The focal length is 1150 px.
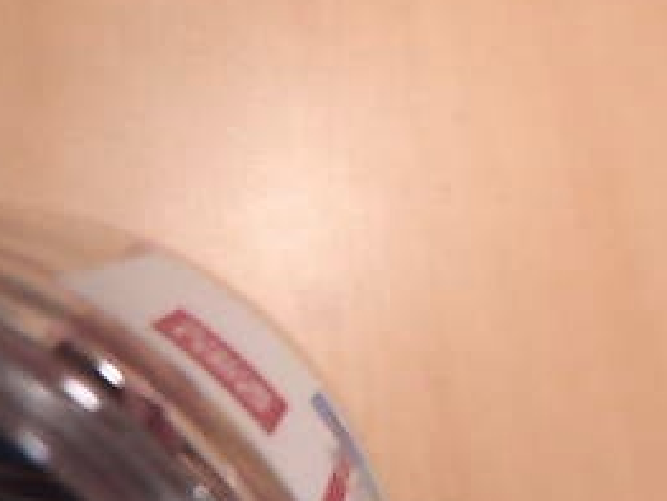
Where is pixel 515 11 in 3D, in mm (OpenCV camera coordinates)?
(57, -75, 356)

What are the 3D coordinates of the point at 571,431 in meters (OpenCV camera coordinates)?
(0.060, 0.045, 0.293)

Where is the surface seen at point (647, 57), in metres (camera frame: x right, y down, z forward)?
(0.102, -0.062, 0.366)

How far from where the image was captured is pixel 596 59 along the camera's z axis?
357mm

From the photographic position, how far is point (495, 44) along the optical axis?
1.138ft

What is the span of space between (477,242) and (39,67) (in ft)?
0.393

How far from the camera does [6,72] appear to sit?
291 millimetres

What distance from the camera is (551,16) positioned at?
0.360 m

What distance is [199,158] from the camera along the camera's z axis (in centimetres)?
29.6

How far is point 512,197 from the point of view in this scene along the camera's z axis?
32.2 centimetres

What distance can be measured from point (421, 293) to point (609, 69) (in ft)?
0.364

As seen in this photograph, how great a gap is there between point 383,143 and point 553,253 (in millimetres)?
56

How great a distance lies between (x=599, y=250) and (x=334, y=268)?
0.261ft

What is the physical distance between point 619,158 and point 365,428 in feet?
0.399

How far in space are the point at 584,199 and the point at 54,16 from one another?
152 mm

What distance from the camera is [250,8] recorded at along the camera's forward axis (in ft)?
1.061

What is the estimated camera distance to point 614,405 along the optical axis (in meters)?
0.301

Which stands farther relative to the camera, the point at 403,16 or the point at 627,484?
the point at 403,16

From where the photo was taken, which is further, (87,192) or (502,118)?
(502,118)

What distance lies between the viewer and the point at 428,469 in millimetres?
277
